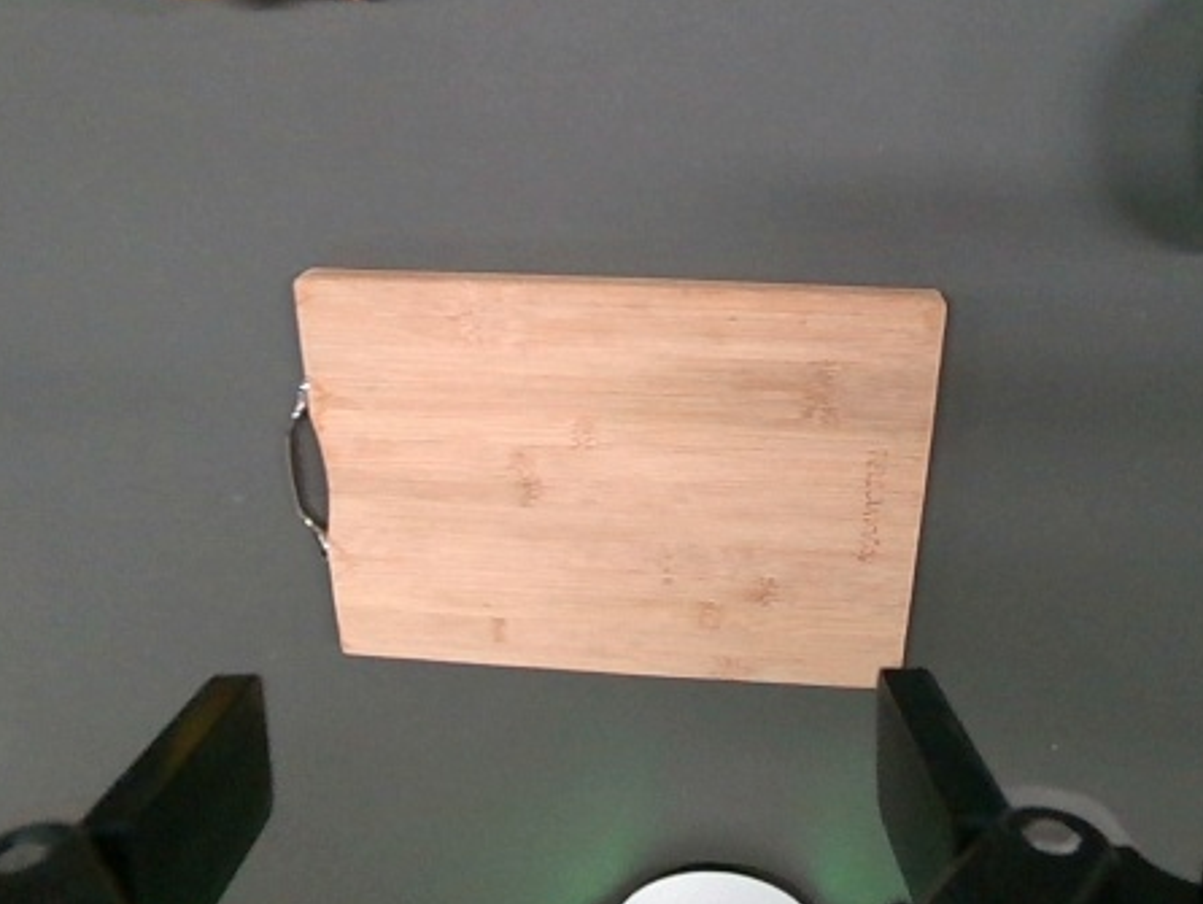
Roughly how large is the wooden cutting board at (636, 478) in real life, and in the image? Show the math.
True size ≈ 32.3 cm
Edges: (326, 468), (924, 489)
Size in pixels = √((924 - 326)² + (489 - 468)²) = 598 px
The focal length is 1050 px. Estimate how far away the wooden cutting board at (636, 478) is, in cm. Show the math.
Distance = focal length · true size / size in pixels = 1050 · 32.3 / 598 = 56.7 cm
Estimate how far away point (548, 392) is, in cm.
54.6
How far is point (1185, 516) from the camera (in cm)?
55.6
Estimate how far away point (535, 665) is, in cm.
61.2
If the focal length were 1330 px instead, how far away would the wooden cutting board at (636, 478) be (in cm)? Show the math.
Distance = focal length · true size / size in pixels = 1330 · 32.3 / 598 = 71.8 cm
